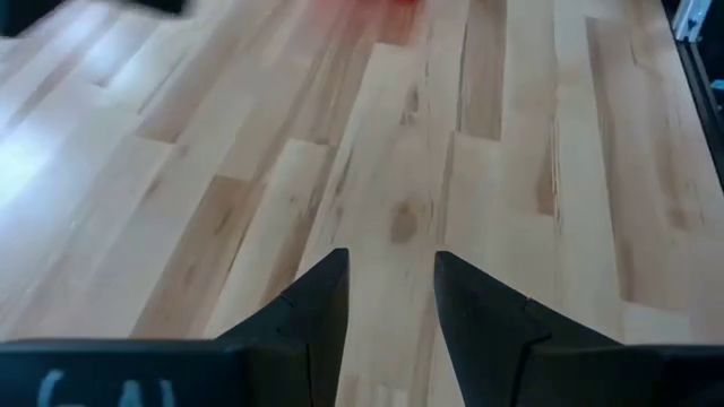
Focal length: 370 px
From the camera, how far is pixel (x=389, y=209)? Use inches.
11.0
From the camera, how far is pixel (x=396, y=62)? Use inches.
14.3
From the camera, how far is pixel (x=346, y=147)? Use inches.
12.1
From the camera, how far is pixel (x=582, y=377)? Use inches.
1.9
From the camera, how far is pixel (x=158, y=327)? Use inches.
9.0
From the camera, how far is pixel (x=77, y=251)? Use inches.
9.9
